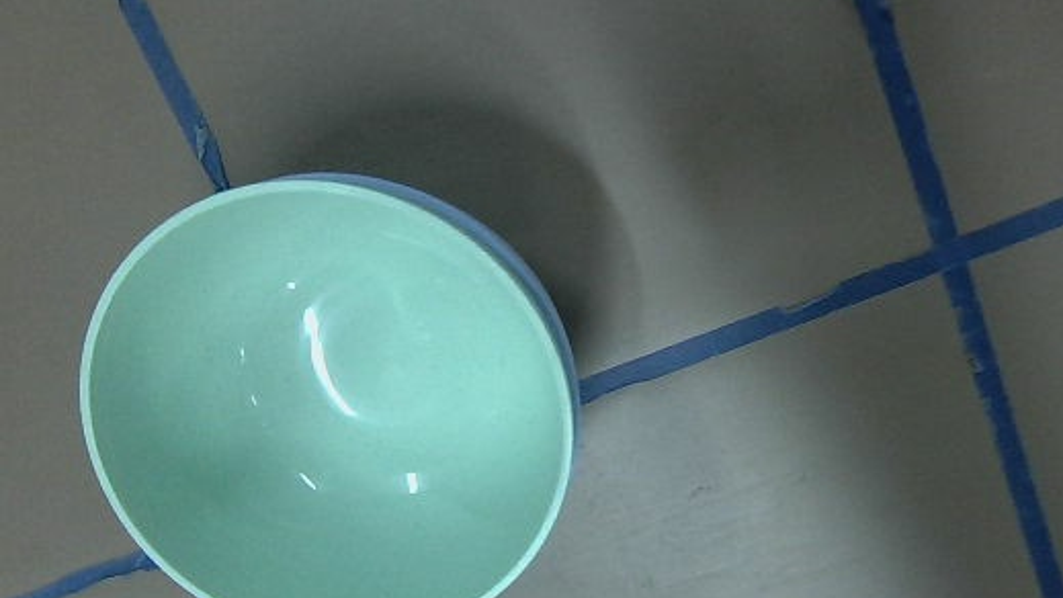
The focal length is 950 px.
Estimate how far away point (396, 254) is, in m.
0.34
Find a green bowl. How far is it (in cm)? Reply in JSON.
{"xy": [330, 406], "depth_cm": 35.8}
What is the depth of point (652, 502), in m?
0.38
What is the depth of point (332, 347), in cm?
35.4
